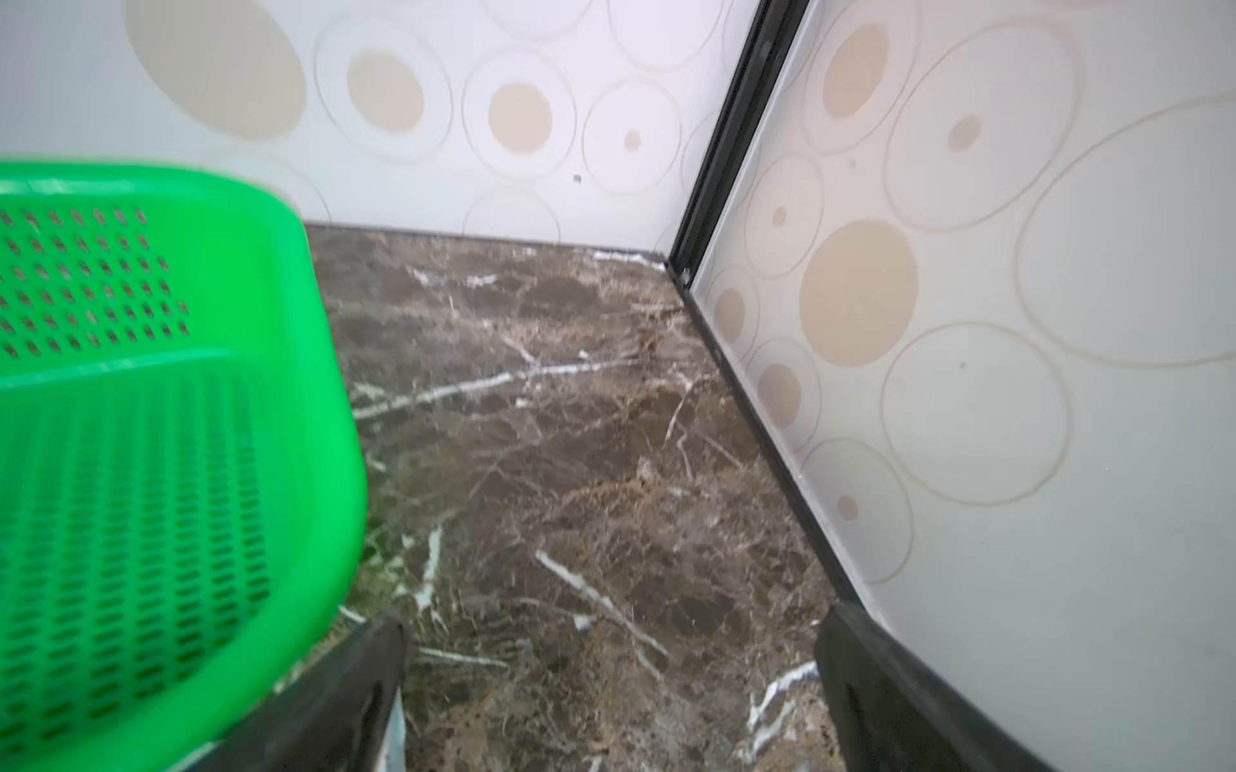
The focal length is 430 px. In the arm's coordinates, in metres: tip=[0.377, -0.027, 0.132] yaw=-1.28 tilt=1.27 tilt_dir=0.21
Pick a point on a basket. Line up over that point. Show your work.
Basket: at (182, 470)
Going straight down, the gripper lands at: (538, 739)
Gap right in the picture ≈ -0.193 m
Gap up in the picture ≈ 0.092 m
Picture right, in the arm's axes = (cos(yaw), sin(yaw)) = (cos(-1.28), sin(-1.28)) = (0.287, -0.958)
Picture up, in the arm's axes = (-sin(yaw), cos(yaw)) = (0.958, 0.287)
Move = gap right × picture right + gap up × picture up = -0.193 × (0.287, -0.958) + 0.092 × (0.958, 0.287) = (0.033, 0.211) m
New position = tip + move = (0.377, -0.027) + (0.033, 0.211) = (0.410, 0.184) m
Distance to move = √(0.033² + 0.211²) = 0.214 m
Already lined up (within 0.02 m)? 0.214 ≥ 0.02, so no
